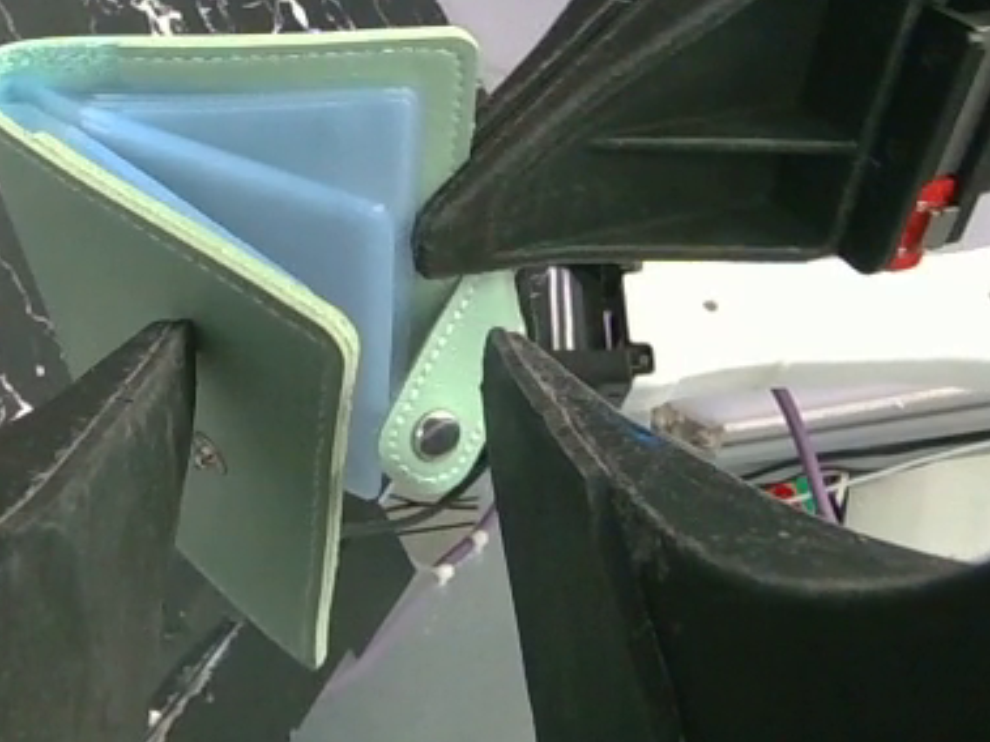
tool tip to the card holder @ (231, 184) along axis = 2.7 cm.
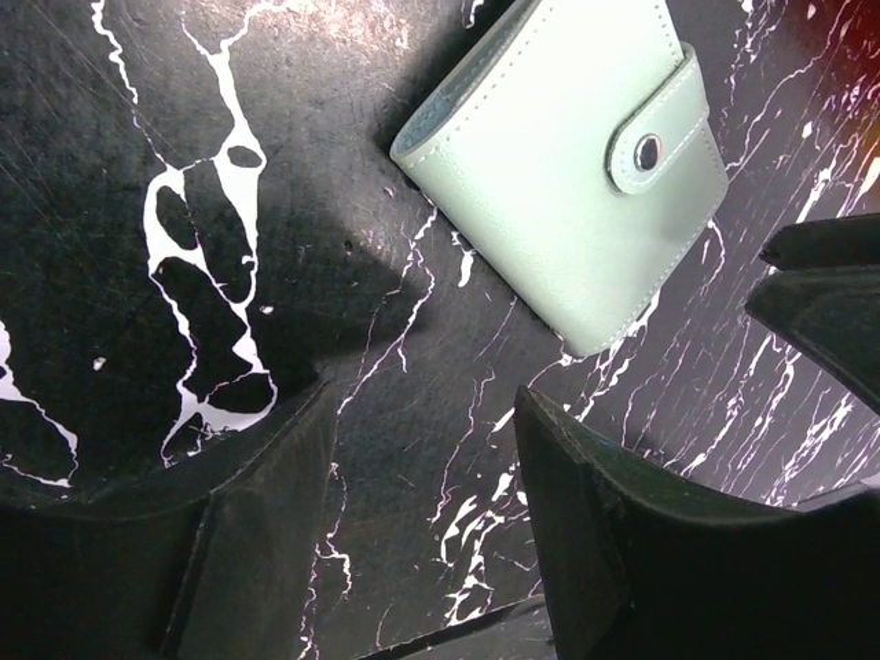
tool tip to the sage-green card holder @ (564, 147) along axis = 4.0 cm.
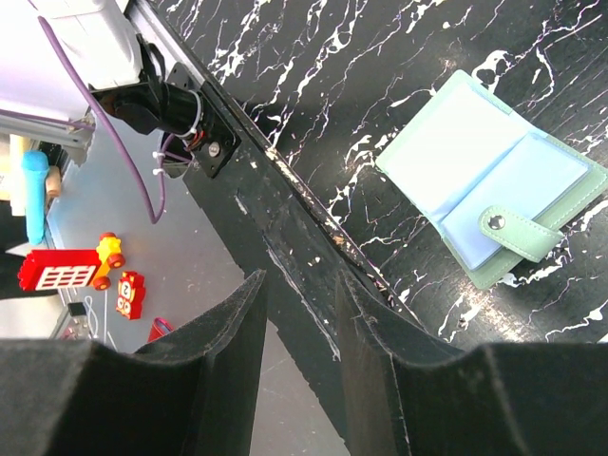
tool tip to the sage-green card holder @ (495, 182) along axis = 12.3 cm.
